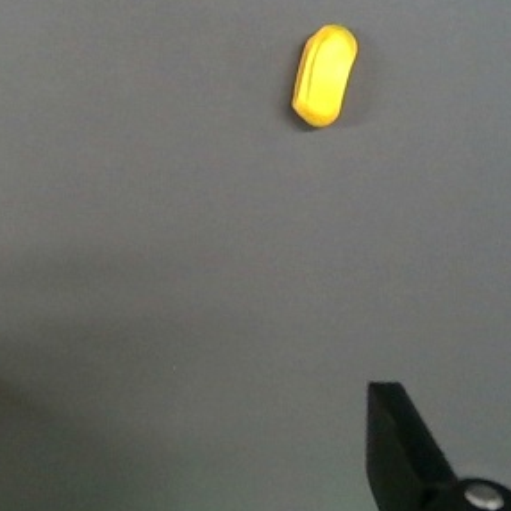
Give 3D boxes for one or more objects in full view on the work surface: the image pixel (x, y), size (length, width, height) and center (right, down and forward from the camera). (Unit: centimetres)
- yellow plastic object: [327, 58]; [8.2, 4.0, 3.6]; [5.5, -14.9, 56.6] cm

